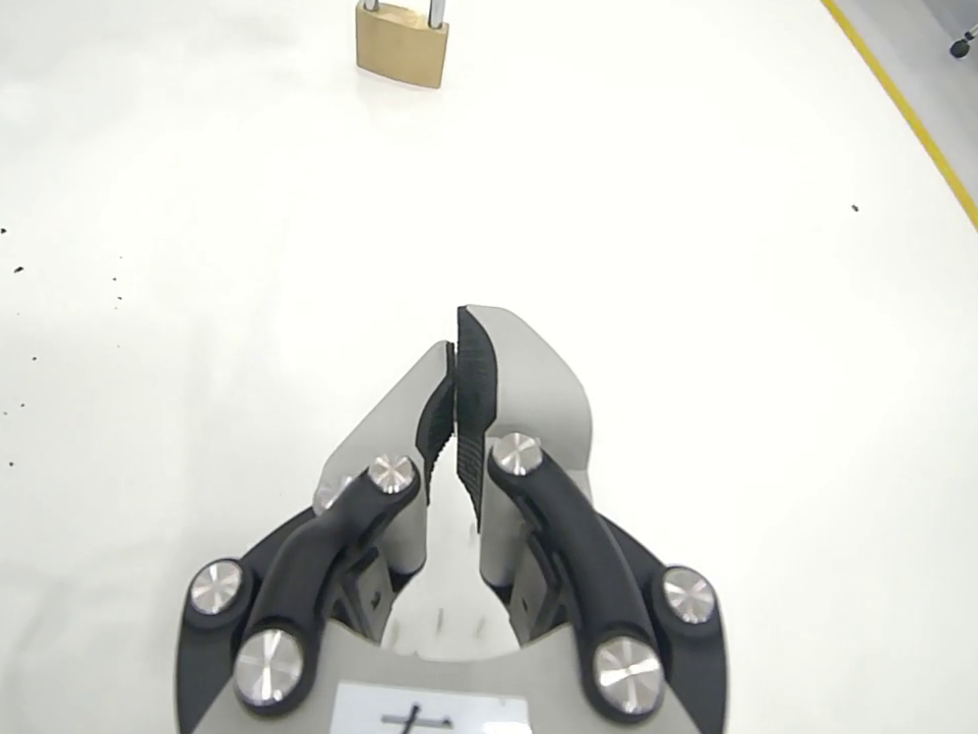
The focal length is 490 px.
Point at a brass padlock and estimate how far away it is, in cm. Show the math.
Pixel: (401, 45)
Edge pixels: (356, 5), (443, 17)
Apparent size = √((443 - 356)² + (17 - 5)²) = 88 px
Physical size ≈ 4.1 cm
Distance from the camera = focal length · physical size / apparent size = 490 · 4.1 / 88 = 22.8 cm
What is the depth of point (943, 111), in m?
1.61
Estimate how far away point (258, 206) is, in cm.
21.1
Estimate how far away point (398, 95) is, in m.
0.25
